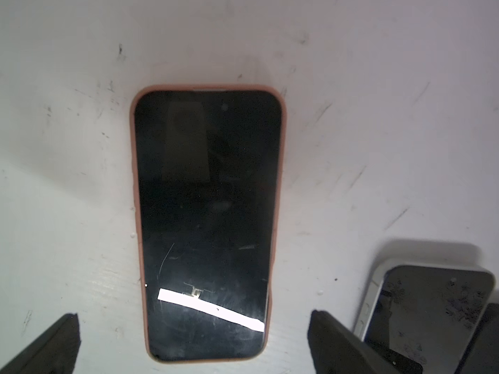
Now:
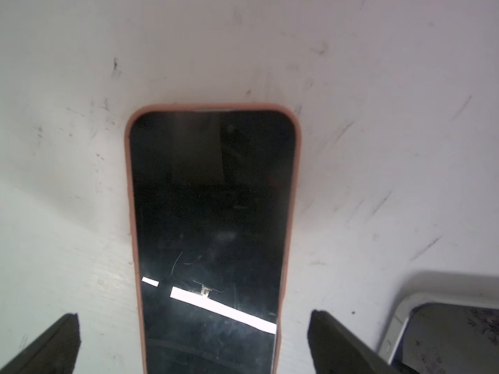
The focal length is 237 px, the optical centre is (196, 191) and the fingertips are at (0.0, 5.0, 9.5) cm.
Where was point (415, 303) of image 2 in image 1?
[389, 266]
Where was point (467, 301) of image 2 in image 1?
[433, 264]
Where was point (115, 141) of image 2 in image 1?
[119, 120]
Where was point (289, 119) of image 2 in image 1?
[276, 99]
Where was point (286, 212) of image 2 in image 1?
[273, 191]
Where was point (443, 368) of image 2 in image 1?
[419, 340]
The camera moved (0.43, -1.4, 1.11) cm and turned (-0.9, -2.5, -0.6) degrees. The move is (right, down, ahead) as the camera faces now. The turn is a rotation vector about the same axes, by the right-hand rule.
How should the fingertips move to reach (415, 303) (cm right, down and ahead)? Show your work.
In image 1: (389, 266)
Lens distortion: small
With the camera's turn undone = (389, 266) rotated by (0.9, 2.5, 0.6) degrees = (405, 267)
Disparity in y = 267 - 303 = -36 px
Pixels from centre = 267 - 191 = 76 px
Depth = (focal length · move down - pixels from centre · move ahead) / disparity = (237 · (-1.4) - 76 · 1.11) / (-36) = (-331.8 - 84.36) / (-36) = -416.16 / (-36) = 11.6 cm
Right of the camera ≈ 10.8 cm
Down from the camera ≈ 5.1 cm
Offset = (right, down, depth) - fingertips = (10.8, 5.1, 11.6) - (0.0, 5.0, 9.5) = (10.8, 0.1, 2.1) cm
Between the fingers? no
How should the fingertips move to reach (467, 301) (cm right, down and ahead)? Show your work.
In image 1: (433, 264)
Lens distortion: small
With the camera's turn undone = (433, 264) rotated by (0.9, 2.5, 0.6) degrees = (453, 266)
Disparity in y = 266 - 301 = -35 px
Pixels from centre = 266 - 191 = 75 px
Depth = (focal length · move down - pixels from centre · move ahead) / disparity = (237 · (-1.4) - 75 · 1.11) / (-35) = (-331.8 - 83.25) / (-35) = -415.05 / (-35) = 11.9 cm
Right of the camera ≈ 13.6 cm
Down from the camera ≈ 5.2 cm
Offset = (right, down, depth) - fingertips = (13.6, 5.2, 11.9) - (0.0, 5.0, 9.5) = (13.6, 0.2, 2.4) cm
Between the fingers? no
